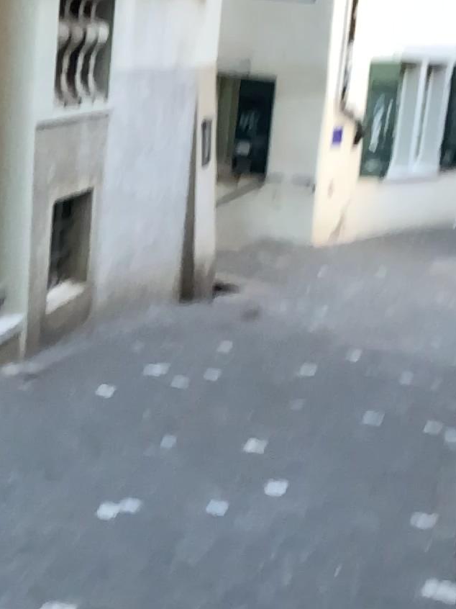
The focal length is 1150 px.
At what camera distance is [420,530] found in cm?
434

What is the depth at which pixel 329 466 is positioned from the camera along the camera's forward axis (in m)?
5.02

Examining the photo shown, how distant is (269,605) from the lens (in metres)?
3.42

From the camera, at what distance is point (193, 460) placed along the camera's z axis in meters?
4.84

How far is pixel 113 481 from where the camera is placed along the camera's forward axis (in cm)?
438

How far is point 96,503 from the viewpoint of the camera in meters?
4.10
